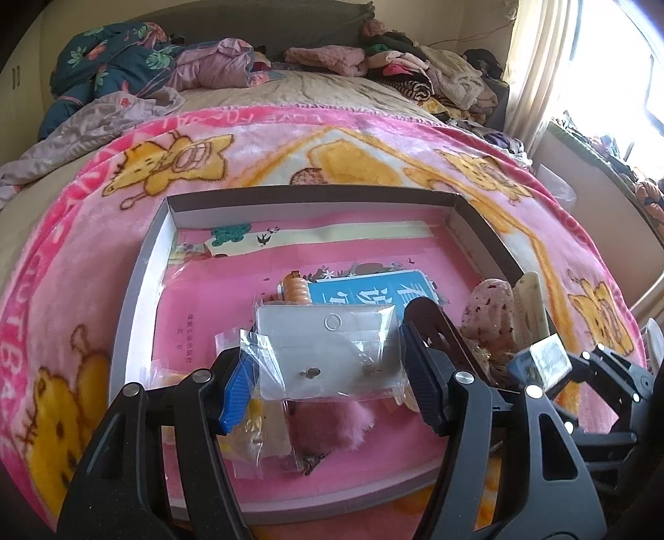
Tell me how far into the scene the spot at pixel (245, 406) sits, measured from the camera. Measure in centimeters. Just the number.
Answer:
8.0
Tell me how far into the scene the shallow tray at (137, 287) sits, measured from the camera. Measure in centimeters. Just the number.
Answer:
13.2
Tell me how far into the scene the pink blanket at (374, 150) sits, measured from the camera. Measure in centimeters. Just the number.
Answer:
39.7
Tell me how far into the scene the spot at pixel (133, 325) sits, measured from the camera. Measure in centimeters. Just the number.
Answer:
11.9
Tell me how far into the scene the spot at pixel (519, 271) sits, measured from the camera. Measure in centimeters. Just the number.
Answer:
18.8
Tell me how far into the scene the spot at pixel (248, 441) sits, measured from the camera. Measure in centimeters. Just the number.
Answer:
9.3
